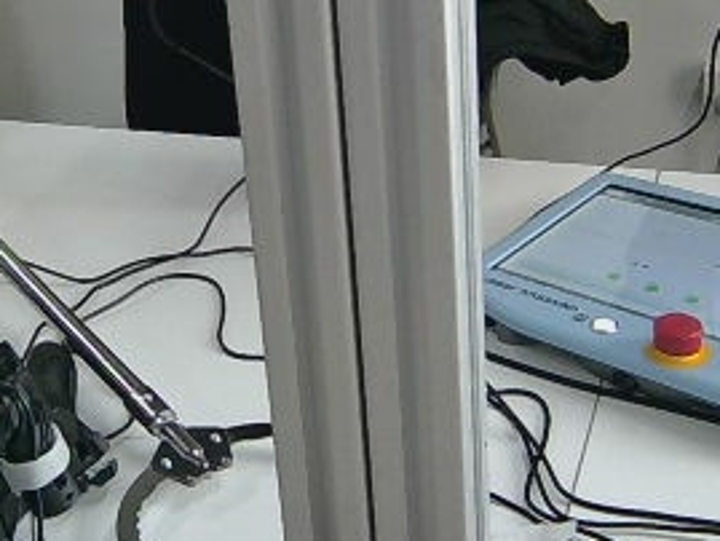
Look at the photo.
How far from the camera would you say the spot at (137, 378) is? 800 mm.
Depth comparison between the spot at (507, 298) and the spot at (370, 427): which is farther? The spot at (507, 298).
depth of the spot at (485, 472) 401 mm.
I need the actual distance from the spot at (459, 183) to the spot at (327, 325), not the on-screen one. 61 mm.
